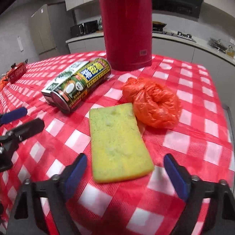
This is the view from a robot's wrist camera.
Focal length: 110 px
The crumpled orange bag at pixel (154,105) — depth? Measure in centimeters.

About 12.6 cm.

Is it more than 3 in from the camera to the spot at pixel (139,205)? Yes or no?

Yes.

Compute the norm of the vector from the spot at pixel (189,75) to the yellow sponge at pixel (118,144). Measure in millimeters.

About 262 mm.

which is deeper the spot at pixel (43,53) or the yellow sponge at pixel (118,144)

The spot at pixel (43,53).

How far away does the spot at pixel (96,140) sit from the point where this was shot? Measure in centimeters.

About 12.7 cm.

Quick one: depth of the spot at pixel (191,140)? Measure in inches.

About 5.0 in.

